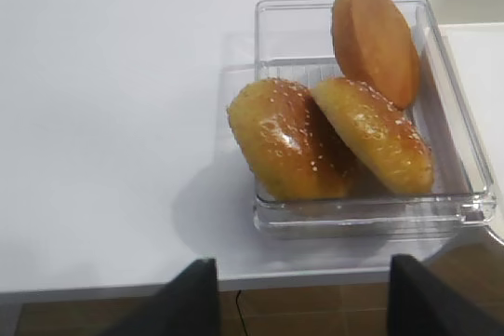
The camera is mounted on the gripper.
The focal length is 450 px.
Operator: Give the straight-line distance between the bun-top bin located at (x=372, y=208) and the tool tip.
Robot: 14.8 cm.
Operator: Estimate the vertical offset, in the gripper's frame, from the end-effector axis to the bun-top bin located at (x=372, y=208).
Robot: Down: 2.9 cm.
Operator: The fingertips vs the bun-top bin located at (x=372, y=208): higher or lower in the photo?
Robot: Lower.
